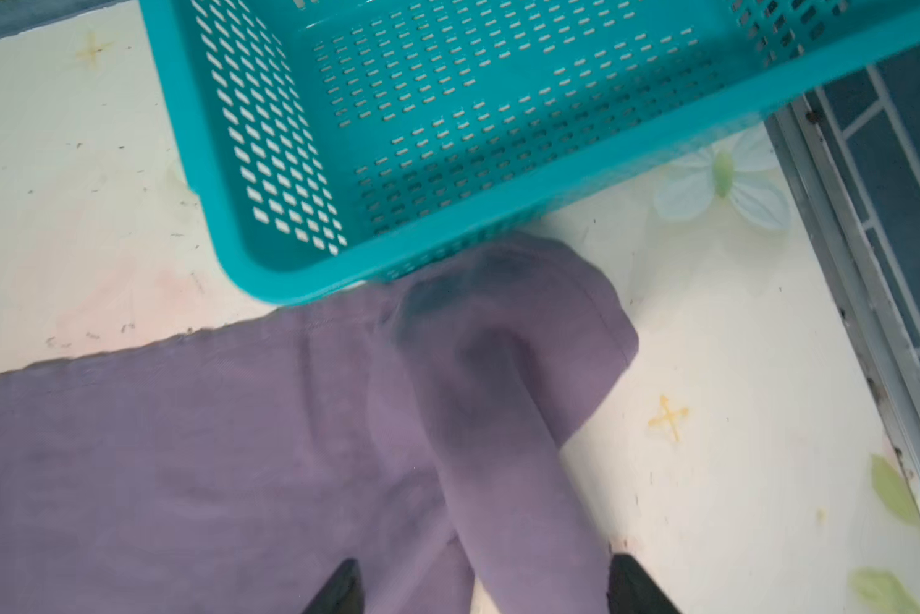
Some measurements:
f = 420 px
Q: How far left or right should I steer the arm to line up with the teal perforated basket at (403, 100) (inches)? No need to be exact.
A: 2 to the left
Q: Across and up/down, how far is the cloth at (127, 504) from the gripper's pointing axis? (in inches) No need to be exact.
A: 9 to the left, then 5 down
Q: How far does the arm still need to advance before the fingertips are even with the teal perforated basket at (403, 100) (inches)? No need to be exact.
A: 11
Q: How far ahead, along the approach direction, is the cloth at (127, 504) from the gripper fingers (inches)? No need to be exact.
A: 5
